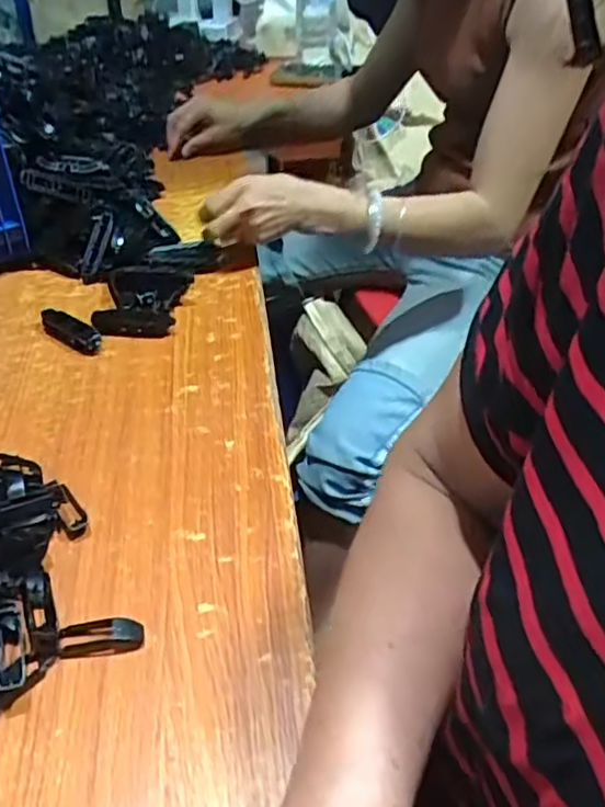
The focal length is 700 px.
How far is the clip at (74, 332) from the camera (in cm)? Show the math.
Endpoints: (40, 314), (100, 346)
Actual size ≈ 6.4 cm
Size in pixels = √((100 − 40)² + (346 − 314)²) = 68 px
Distance = focal length × actual size / size in pixels = 700 × 6.4 / 68 = 65.9 cm
